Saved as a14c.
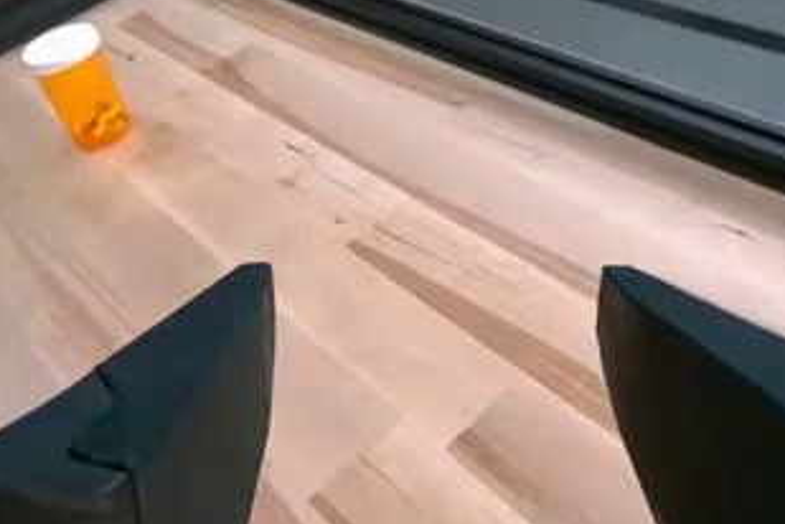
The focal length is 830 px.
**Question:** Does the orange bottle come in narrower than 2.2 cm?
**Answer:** no

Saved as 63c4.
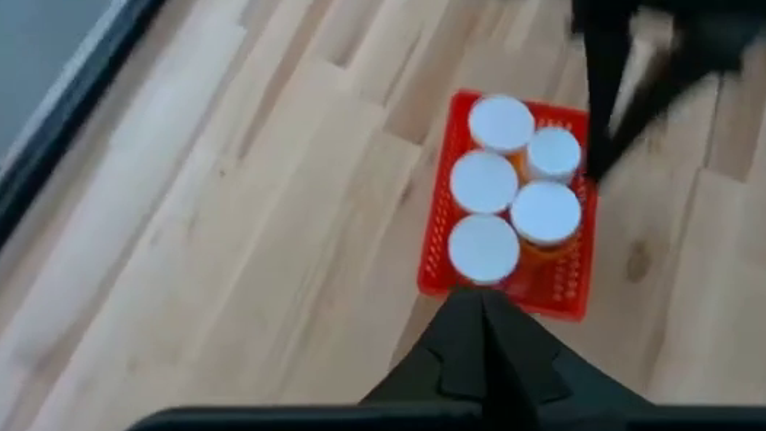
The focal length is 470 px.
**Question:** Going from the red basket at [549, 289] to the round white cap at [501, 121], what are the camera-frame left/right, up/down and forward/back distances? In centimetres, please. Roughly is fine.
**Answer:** 3 to the left, 12 up and 1 forward

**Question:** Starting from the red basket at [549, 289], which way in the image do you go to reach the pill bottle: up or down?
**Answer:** up

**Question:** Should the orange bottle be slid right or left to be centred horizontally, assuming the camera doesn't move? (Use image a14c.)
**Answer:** right

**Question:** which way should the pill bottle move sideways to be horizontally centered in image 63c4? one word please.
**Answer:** left

